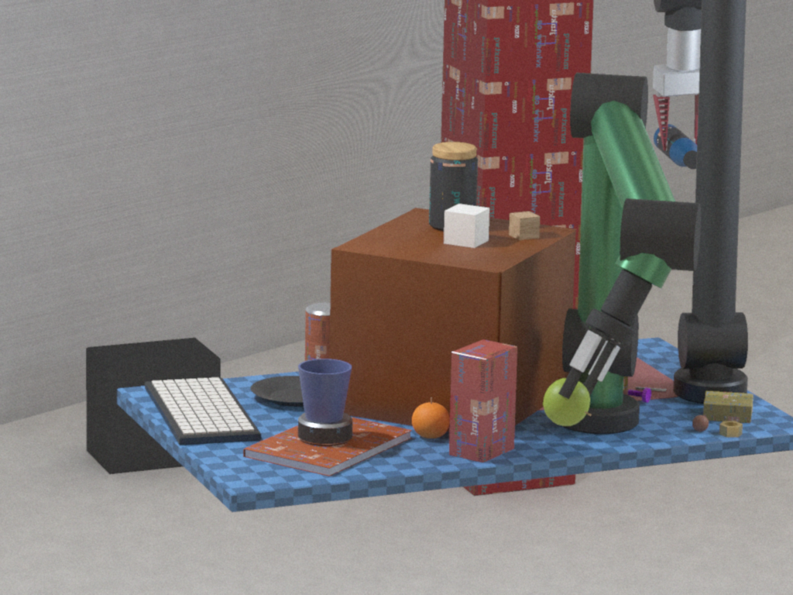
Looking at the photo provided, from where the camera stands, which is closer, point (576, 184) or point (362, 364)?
point (362, 364)

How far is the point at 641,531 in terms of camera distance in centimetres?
733.0

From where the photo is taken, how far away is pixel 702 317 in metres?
5.39

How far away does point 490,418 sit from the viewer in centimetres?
507.9

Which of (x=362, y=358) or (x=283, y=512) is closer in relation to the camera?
(x=362, y=358)

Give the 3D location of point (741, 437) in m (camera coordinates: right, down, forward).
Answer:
(0.546, 0.221, 5.237)

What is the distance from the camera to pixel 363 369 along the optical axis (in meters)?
5.27

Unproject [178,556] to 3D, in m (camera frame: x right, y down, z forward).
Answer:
(-0.469, 0.557, 7.112)

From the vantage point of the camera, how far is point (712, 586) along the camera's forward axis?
275.90 inches

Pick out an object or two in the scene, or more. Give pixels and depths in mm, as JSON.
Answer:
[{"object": "cup", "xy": [324, 389], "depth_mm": 5081}, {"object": "bolt", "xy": [643, 394], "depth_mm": 5390}]

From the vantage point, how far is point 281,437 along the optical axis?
5.14m

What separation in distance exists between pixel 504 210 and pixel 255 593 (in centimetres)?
108.0

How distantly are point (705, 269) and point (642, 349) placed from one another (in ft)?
1.20

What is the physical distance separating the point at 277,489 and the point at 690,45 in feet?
3.94

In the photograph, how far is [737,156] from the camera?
17.553ft

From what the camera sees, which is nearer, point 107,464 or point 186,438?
point 186,438

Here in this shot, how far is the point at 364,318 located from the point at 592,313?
1.567ft

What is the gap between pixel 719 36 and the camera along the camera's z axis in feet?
17.39
